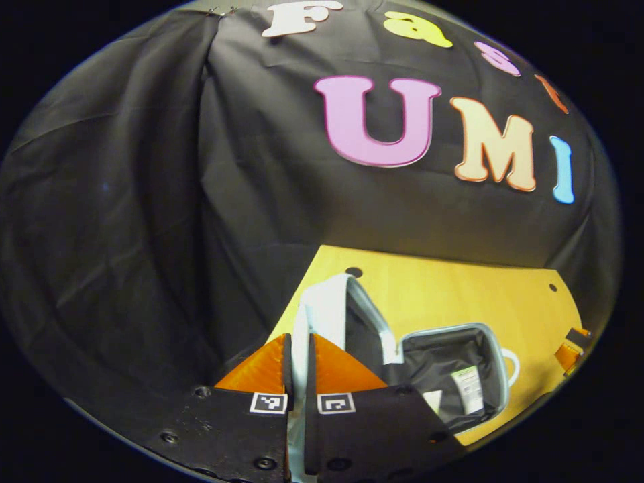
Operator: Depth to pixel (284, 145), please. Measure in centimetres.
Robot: 55.6 centimetres.
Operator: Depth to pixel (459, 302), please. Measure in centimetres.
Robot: 49.0 centimetres.
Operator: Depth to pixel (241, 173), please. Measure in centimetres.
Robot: 62.8 centimetres.
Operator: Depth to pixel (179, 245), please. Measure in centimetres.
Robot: 50.3 centimetres.
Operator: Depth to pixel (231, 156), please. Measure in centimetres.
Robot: 59.4 centimetres.
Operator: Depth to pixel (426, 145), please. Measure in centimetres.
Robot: 47.4 centimetres.
